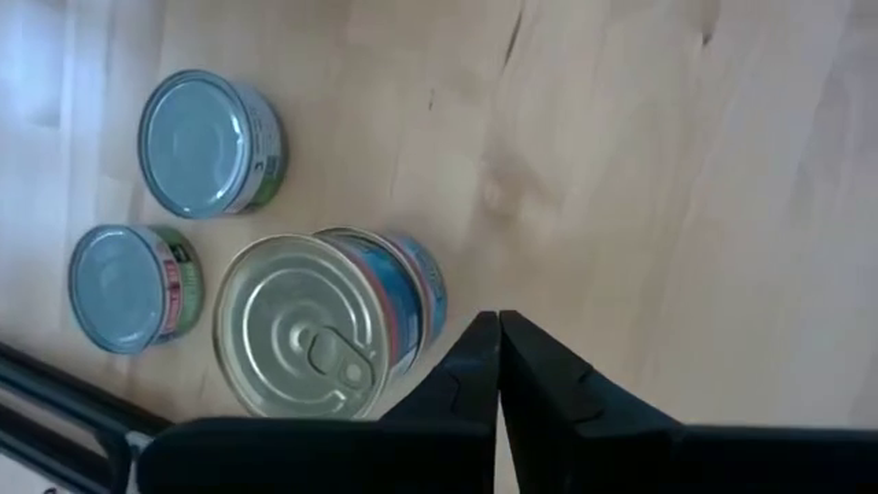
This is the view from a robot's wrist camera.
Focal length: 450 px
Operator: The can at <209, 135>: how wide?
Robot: ~83 millimeters.
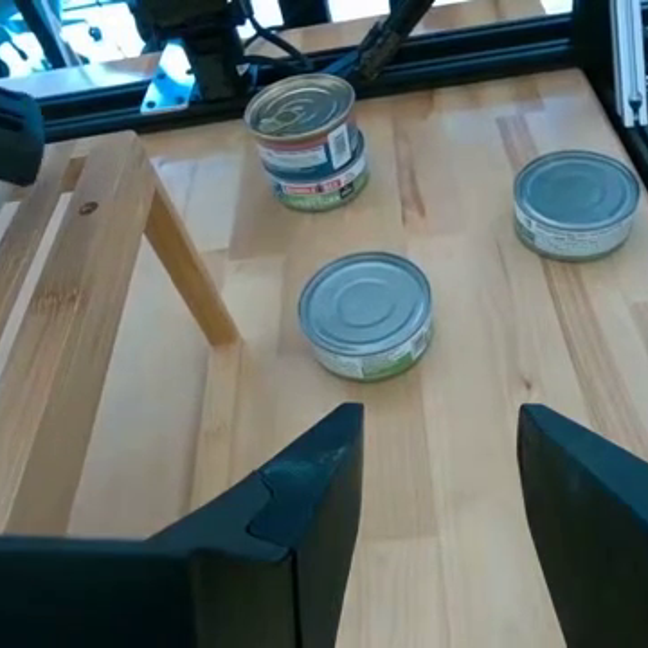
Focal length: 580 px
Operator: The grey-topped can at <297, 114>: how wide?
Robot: ~79 millimeters.
